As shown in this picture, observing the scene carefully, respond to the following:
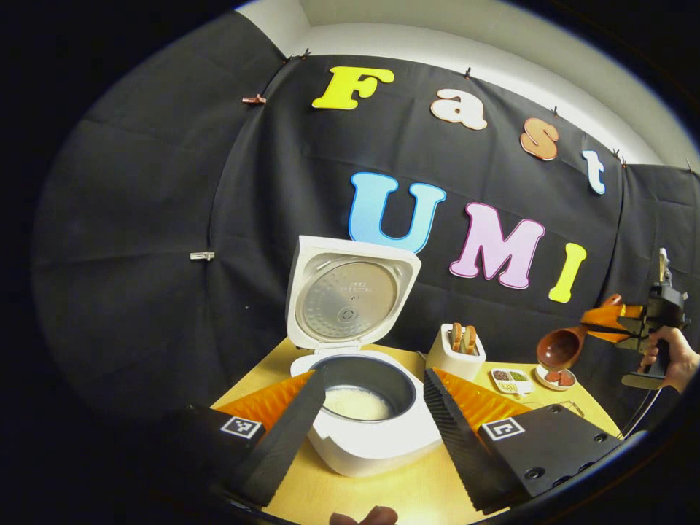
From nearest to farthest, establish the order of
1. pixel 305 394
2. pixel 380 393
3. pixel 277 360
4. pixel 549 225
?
pixel 305 394, pixel 380 393, pixel 277 360, pixel 549 225

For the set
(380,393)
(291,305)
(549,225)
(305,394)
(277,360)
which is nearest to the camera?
(305,394)

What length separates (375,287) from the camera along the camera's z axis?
1.408 ft

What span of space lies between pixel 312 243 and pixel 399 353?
23.59 inches

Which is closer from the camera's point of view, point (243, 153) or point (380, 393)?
point (380, 393)

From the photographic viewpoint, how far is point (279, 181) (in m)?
0.77

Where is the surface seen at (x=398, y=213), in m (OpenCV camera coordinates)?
(0.162, -0.190, 0.760)

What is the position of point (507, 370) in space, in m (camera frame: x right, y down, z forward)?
(0.556, 0.446, 0.614)

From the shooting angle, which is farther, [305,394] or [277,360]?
[277,360]

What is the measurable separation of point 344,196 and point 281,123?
44.9 centimetres

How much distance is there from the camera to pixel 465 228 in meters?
0.74

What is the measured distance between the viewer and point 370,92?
2.227 feet

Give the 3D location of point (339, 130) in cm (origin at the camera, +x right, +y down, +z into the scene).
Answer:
(-5.1, -54.8, 72.6)

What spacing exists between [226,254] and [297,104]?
2.401 ft

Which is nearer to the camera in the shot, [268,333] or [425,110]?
[425,110]

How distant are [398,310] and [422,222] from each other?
418 mm

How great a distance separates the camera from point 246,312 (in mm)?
863

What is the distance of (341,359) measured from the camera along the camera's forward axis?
0.44m

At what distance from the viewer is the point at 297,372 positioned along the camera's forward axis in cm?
37.0

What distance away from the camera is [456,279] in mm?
772

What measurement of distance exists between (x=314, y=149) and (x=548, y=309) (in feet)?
4.00

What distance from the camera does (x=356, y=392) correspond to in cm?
43.8

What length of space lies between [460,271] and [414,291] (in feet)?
0.61
